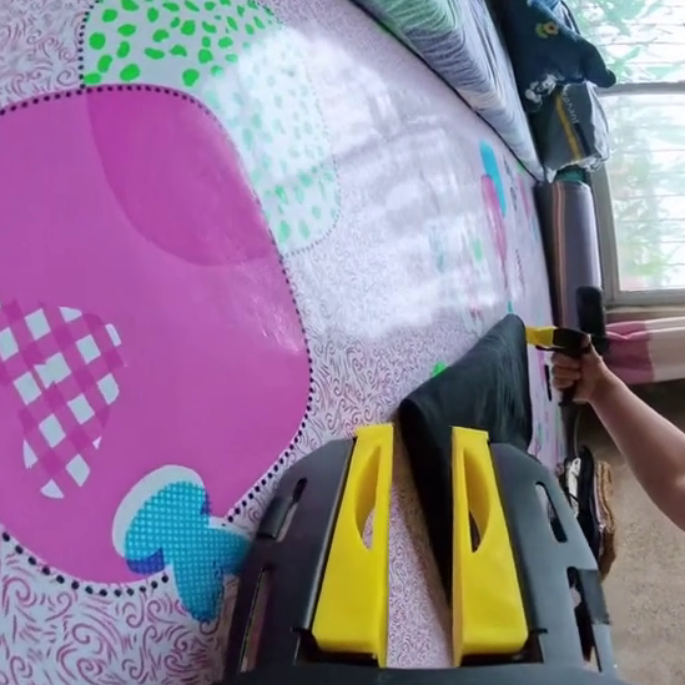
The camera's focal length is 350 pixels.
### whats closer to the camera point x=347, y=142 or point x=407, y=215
point x=347, y=142

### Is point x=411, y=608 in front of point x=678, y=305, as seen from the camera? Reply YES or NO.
YES

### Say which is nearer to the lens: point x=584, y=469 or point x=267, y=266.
point x=267, y=266

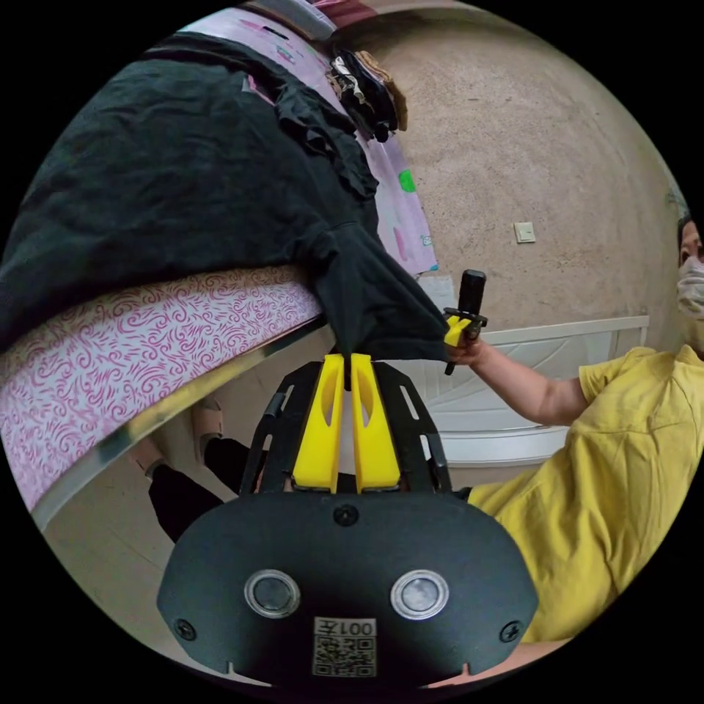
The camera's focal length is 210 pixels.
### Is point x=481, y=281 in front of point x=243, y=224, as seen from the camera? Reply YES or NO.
NO

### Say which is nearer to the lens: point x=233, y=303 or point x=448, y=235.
point x=233, y=303

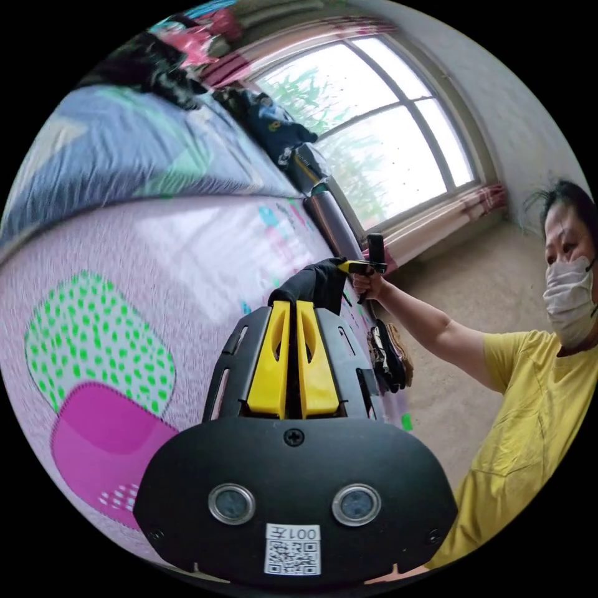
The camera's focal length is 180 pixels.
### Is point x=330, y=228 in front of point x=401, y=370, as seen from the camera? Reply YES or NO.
NO

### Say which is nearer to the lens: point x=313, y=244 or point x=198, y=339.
point x=198, y=339

